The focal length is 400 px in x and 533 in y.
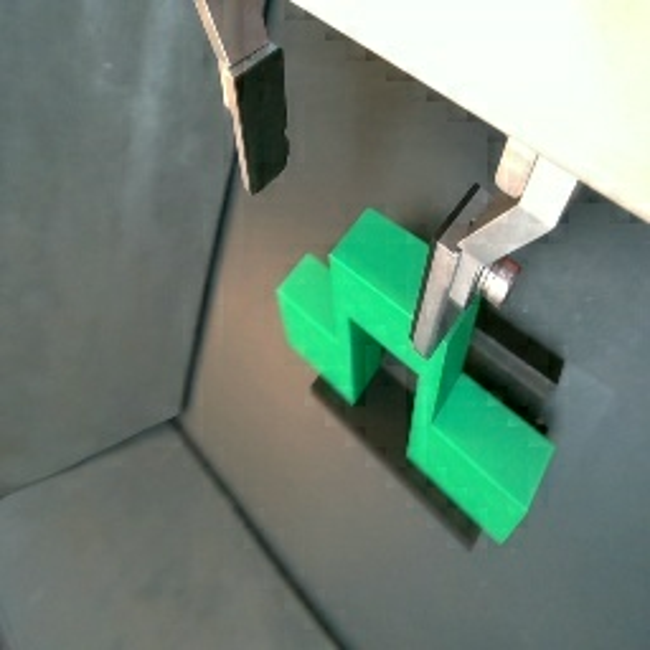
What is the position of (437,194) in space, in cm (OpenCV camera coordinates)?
(7.4, -6.0, 24.3)

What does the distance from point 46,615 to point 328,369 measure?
1.051ft

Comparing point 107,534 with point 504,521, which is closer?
point 504,521

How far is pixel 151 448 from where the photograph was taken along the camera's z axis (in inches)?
16.20

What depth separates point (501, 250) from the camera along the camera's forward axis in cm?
9.9

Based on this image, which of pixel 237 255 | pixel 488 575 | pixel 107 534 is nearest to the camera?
pixel 488 575

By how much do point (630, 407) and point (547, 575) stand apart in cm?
8.6

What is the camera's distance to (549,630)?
229 mm

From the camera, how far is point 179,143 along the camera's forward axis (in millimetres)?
323

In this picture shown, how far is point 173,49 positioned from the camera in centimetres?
30.0

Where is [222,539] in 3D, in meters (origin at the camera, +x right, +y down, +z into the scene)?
(-0.088, 0.149, 0.363)

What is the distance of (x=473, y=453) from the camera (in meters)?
0.19

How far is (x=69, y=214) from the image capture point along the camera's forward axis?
0.33m

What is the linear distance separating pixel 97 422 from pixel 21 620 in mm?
139

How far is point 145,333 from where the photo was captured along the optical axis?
374mm

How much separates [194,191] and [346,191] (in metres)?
0.14

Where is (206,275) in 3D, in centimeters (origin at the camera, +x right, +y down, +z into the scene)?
(-10.4, -3.5, 37.3)

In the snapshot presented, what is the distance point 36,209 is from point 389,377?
306 mm

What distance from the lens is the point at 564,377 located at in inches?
8.38

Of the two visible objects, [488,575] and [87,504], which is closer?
[488,575]

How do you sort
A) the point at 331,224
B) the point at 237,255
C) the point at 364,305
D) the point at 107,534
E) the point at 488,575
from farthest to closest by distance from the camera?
the point at 107,534 → the point at 237,255 → the point at 331,224 → the point at 488,575 → the point at 364,305

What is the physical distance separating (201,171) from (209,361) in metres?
0.13
